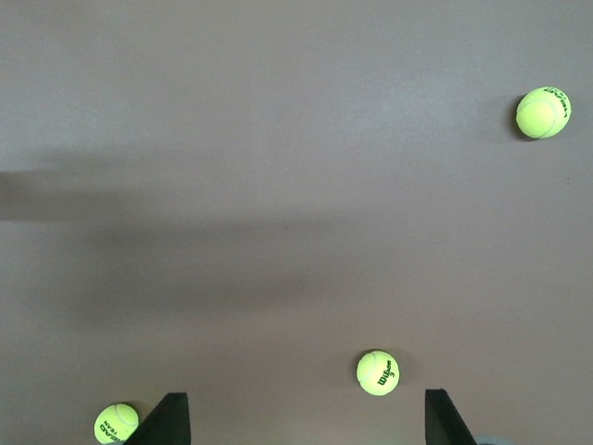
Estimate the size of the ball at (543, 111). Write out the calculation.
Real size ≈ 6.4 cm
Edges: (543, 87), (543, 137)
Apparent size = 137 - 87 = 50 px
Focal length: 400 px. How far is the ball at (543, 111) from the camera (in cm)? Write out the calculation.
Depth = focal length × real size / apparent size = 400 × 6.4 / 50 = 51.2 cm
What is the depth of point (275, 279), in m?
0.651
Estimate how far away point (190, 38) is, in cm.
57.2
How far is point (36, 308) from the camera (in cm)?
68.1
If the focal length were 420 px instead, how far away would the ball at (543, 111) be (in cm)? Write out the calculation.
Depth = focal length × real size / apparent size = 420 × 6.4 / 50 = 53.8 cm
